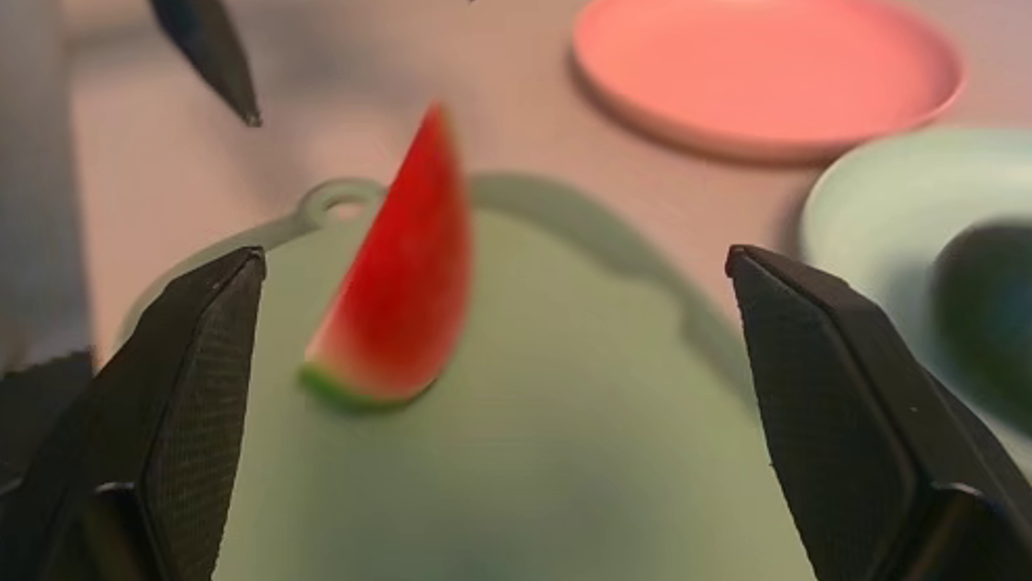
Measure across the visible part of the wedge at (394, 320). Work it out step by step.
Actual size ≈ 9.1 cm
Edges: (355, 401), (464, 182)
Size in pixels = √((464 - 355)² + (401 - 182)²) = 245 px
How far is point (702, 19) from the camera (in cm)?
47.0
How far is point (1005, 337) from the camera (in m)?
0.239
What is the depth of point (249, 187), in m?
0.380
